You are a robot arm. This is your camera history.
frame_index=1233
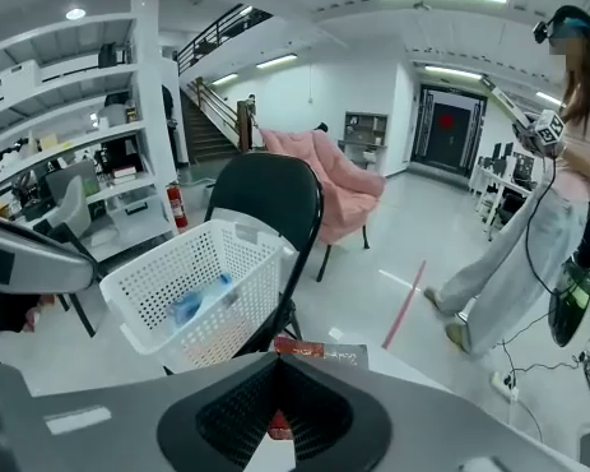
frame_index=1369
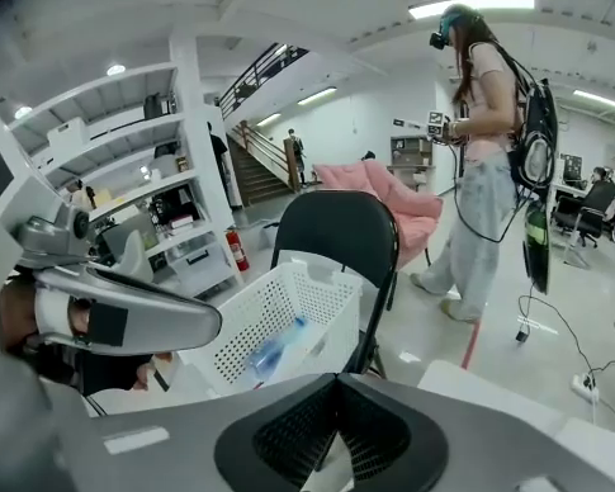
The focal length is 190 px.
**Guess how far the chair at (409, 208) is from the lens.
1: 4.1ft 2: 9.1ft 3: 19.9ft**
1

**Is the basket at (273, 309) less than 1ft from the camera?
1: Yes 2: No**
2

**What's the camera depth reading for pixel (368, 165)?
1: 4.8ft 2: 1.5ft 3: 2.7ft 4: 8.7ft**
1

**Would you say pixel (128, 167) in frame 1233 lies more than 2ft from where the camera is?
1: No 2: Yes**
2

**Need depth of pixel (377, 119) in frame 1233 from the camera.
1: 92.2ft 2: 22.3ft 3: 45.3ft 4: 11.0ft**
4

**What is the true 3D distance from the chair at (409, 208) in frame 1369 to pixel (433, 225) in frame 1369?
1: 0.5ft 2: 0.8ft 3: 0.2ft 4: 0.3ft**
2

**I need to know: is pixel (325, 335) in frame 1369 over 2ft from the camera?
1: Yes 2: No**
2

